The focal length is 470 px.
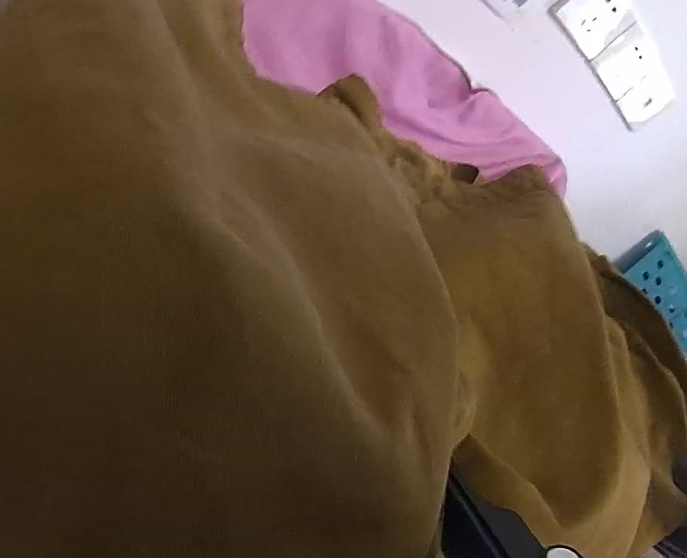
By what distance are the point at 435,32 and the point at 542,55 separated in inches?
4.88

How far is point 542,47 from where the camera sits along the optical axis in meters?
0.406

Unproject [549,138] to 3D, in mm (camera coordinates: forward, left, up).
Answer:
(514, -254, 173)

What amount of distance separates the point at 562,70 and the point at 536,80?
0.034 meters

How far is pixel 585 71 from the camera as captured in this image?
1.423 feet

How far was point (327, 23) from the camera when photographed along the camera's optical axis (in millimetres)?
340

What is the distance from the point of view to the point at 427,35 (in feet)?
1.264

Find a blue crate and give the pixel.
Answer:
(667, 286)

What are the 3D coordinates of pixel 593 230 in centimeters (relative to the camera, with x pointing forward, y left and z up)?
(68.8, -41.0, 8.9)

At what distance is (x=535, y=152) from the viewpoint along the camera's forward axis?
1.645 ft

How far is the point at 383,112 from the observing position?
410mm

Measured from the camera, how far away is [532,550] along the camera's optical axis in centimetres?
7.3

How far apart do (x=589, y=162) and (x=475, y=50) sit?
0.257 m

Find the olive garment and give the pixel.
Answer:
(192, 320)

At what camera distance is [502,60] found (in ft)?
1.369

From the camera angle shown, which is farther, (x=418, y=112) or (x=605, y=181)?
(x=605, y=181)

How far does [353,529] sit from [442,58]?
1.367ft
